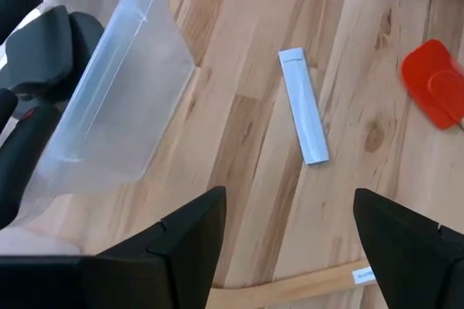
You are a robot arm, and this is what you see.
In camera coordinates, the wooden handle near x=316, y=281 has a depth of 270 mm.
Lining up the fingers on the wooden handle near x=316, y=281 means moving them 38 mm to the right and 151 mm down.
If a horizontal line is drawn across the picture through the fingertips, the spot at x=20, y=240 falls below it.
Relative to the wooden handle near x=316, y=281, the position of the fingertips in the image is higher.
